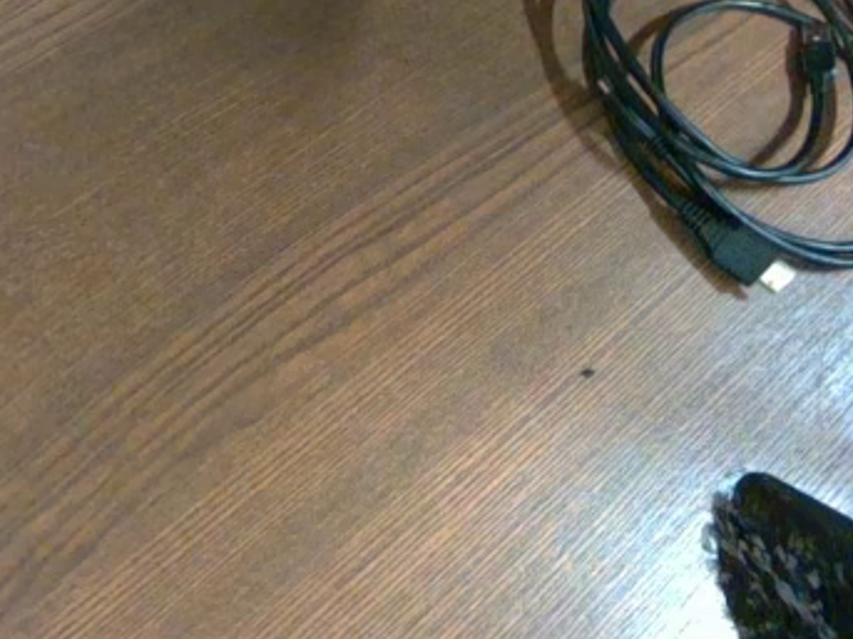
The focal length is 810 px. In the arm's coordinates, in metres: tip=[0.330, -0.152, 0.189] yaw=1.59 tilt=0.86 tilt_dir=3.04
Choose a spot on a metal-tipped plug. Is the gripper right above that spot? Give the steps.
Metal-tipped plug: pixel (772, 277)
Going straight down, the gripper lands at: (264, 546)
Offset right in the image: about 0.218 m
Offset up in the image: about 0.112 m
Image right, in the arm's axes = (cos(yaw), sin(yaw)) = (cos(1.59), sin(1.59)) = (-0.019, 1.000)
Image up, in the arm's axes = (-sin(yaw), cos(yaw)) = (-1.000, -0.019)
Move = offset right * image right + offset up * image up = 0.218 * (-0.019, 1.000) + 0.112 * (-1.000, -0.019) = (-0.116, 0.216) m
Goal = tip + move = (0.330, -0.152) + (-0.116, 0.216) = (0.214, 0.064) m
Distance to move = sqrt((-0.116)^2 + 0.216^2) = 0.245 m
Lined up (within 0.02 m)? 0.245 >= 0.02, so no
